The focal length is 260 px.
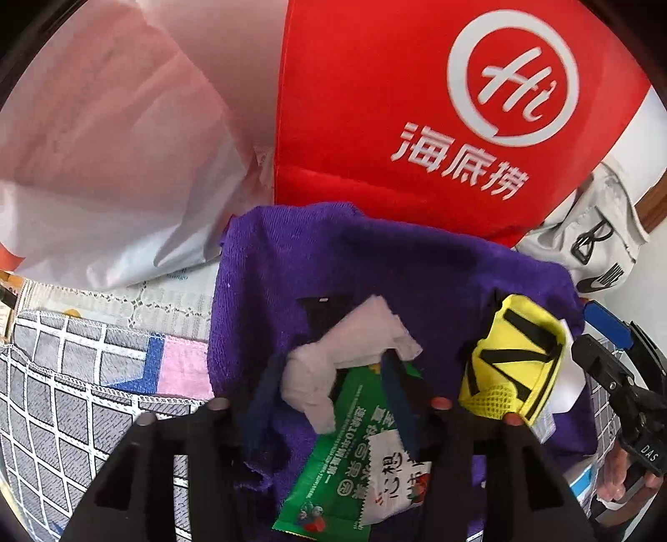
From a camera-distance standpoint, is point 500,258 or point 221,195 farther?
point 500,258

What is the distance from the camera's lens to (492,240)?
186 mm

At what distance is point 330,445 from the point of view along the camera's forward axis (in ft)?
0.39

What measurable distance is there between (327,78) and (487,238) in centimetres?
17.4

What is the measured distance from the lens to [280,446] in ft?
0.39

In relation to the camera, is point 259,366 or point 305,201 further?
point 305,201

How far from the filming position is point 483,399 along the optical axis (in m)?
0.13

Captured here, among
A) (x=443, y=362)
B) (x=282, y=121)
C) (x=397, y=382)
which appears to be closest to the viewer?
(x=397, y=382)

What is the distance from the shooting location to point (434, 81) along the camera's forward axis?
81mm

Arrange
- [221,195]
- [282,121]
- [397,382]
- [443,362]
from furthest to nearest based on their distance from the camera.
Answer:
[443,362]
[221,195]
[282,121]
[397,382]

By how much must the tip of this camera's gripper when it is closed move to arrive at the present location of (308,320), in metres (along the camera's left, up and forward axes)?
(0.013, 0.016, 0.024)

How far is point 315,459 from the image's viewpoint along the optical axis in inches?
4.46

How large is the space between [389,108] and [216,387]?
154 millimetres

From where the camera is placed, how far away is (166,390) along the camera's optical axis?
0.12 meters

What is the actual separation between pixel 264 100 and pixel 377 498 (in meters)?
0.27

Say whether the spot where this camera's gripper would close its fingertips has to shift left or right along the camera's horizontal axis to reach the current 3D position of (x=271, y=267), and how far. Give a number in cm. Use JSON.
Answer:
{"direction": "left", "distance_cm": 3.3}

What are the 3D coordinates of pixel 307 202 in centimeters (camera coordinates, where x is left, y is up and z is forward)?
(1.5, 5.9, 16.6)

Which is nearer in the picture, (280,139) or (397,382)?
(397,382)

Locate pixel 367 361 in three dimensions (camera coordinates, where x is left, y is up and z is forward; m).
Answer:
(-0.021, -0.040, 0.138)

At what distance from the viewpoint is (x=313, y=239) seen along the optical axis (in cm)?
15.1

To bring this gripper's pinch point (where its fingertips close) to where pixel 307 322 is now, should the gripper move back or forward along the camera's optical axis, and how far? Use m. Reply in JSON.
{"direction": "forward", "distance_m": 0.023}

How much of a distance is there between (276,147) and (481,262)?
174 millimetres

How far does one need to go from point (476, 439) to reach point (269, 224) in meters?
0.14

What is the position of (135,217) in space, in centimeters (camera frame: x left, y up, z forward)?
(9.2, 3.4, 9.3)

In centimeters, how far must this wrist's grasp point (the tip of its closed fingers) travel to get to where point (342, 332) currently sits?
1.7

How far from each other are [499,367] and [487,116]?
0.509ft

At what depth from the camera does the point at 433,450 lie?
0.203 feet
